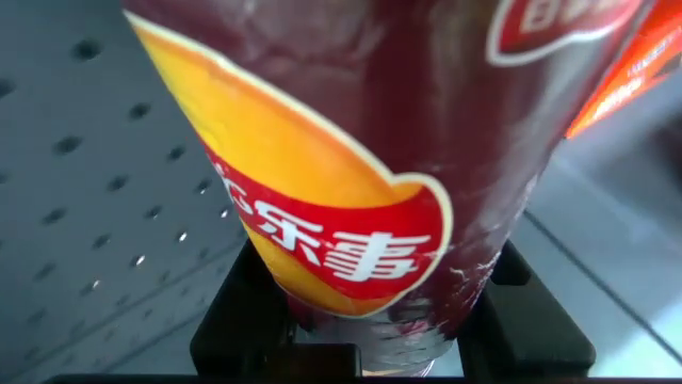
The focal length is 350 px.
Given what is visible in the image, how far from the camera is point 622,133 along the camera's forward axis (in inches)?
10.91

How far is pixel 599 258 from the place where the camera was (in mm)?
225

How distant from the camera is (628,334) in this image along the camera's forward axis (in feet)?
0.66

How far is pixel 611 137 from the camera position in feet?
0.91

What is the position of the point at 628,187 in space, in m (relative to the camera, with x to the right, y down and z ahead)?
(0.210, -0.008, 0.251)

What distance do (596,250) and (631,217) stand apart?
0.133 feet

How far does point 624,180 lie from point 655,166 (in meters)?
0.03

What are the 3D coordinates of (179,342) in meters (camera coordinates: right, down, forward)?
(-0.103, 0.093, 0.220)

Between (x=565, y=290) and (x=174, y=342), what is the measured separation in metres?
0.25

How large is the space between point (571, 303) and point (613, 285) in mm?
31

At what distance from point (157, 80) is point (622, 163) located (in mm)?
314

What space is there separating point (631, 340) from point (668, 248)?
74mm

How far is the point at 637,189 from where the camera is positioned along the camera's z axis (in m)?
0.25

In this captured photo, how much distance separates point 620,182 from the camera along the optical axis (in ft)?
0.83

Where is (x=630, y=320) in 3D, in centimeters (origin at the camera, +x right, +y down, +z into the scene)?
(17.2, 7.3, 20.4)

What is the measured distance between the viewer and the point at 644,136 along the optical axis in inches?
10.80

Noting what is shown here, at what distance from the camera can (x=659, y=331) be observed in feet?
0.66

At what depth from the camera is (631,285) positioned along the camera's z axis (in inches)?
8.45

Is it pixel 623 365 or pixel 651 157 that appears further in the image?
pixel 651 157
